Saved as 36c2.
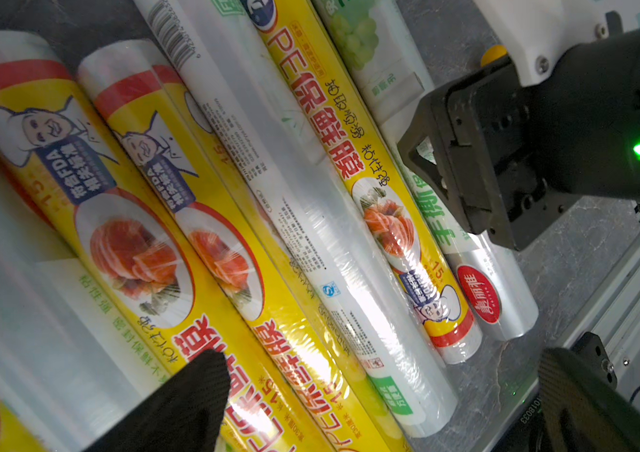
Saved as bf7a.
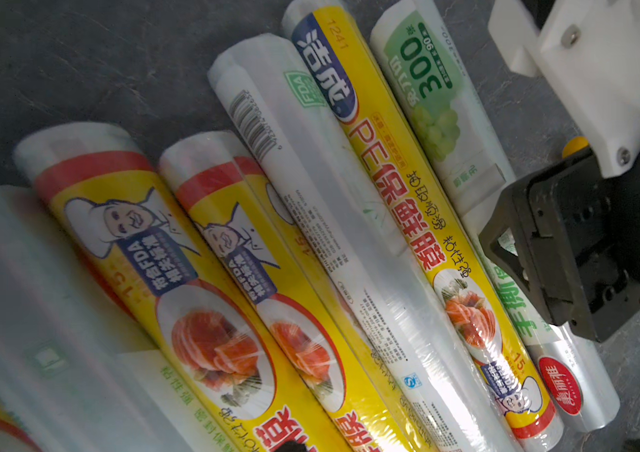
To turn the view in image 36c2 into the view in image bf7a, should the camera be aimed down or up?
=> up
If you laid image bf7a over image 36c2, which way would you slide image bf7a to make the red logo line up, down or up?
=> up
